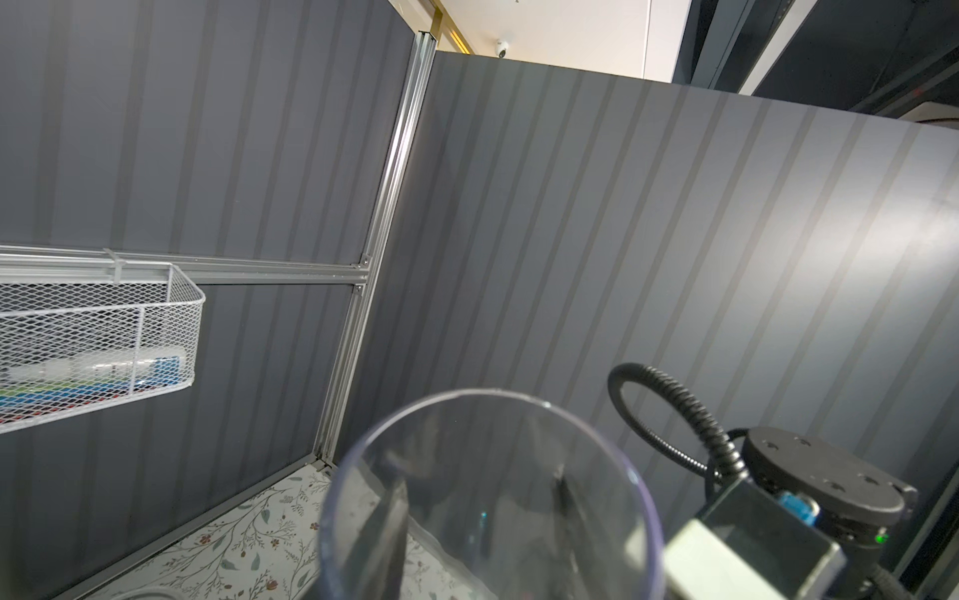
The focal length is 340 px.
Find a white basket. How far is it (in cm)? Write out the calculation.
Pixel: (98, 319)
Opposite edges: (102, 257), (102, 408)
Span in the image = 408 − 257 = 151 px
Real span ≈ 15.9 cm
Depth = focal length × real span / span in the image = 340 × 15.9 / 151 = 35.8 cm
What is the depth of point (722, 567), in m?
0.100
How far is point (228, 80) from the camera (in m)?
0.439
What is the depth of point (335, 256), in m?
0.710
